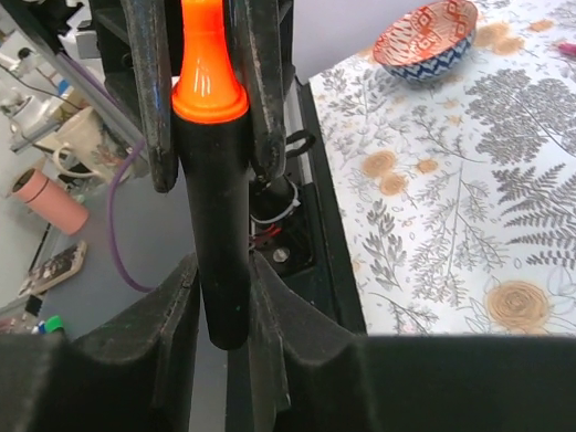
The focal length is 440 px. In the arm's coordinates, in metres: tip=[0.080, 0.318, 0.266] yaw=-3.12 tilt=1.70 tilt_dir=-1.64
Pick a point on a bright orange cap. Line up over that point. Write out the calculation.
Bright orange cap: pixel (208, 93)
Going straight down, the gripper lands: below the image
Offset right in the image: about 0.037 m
Offset up in the image: about -0.020 m (measured parallel to the ground, though from here the point appears above the landing spot)
Image right, in the arm's axes = (cos(yaw), sin(yaw)) = (cos(-3.12), sin(-3.12)) = (-1.000, -0.022)
Image up, in the arm's axes = (-sin(yaw), cos(yaw)) = (0.022, -1.000)
Move = offset right * image right + offset up * image up = 0.037 * (-1.000, -0.022) + (-0.020) * (0.022, -1.000) = (-0.037, 0.019) m
Goal = tip + move = (0.080, 0.318) + (-0.037, 0.019) = (0.043, 0.337) m
Length of the move = sqrt((-0.037)^2 + 0.019^2) = 0.042 m
Lined up to begin with (within 0.02 m)? 0.042 >= 0.02, so no
